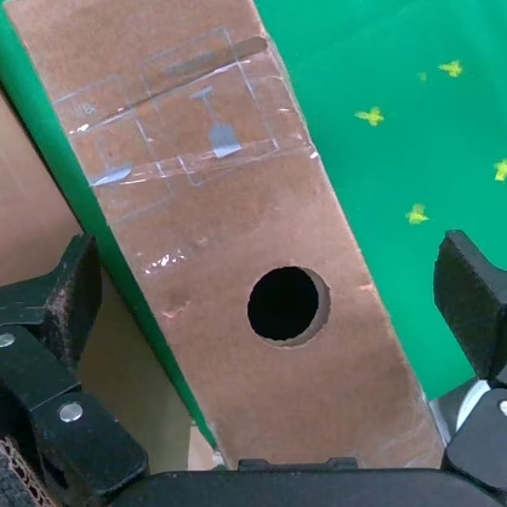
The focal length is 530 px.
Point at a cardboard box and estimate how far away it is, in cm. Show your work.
Position in the image: (143, 36)
Edges: (134, 271), (329, 184)
Span in pixels = √((329 - 134)² + (271 - 184)²) = 214 px
True span ≈ 5.3 cm
Distance from the camera = focal length × true span / span in pixels = 530 × 5.3 / 214 = 13.1 cm
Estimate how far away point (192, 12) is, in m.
0.12
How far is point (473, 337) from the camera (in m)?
0.13
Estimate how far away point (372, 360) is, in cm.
13.8
